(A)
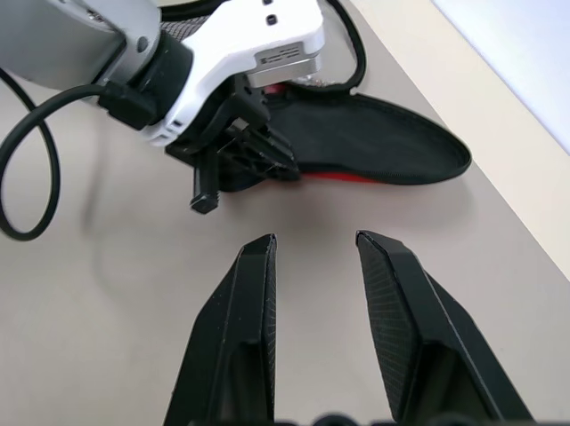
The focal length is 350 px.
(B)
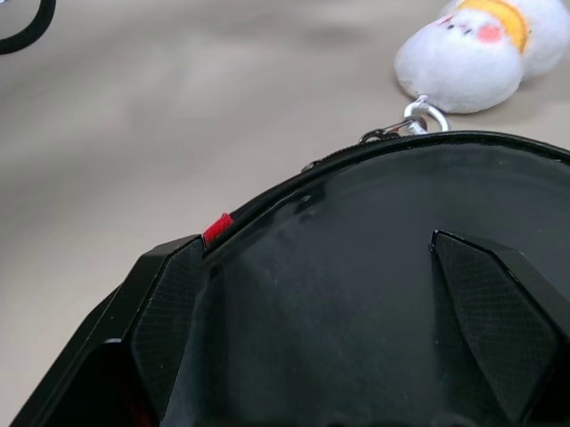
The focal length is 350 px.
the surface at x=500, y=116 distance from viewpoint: 15.6 cm
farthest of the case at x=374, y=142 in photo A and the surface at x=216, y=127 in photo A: The case at x=374, y=142 in photo A
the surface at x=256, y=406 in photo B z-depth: 9.0 cm
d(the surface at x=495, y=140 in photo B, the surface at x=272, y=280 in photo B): 8.9 cm
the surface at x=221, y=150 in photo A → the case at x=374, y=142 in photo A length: 19.5 cm
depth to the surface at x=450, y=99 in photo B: 15.3 cm
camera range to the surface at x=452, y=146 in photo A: 38.8 cm
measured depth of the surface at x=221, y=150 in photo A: 23.2 cm
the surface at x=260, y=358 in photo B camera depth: 9.3 cm
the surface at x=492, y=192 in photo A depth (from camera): 40.3 cm
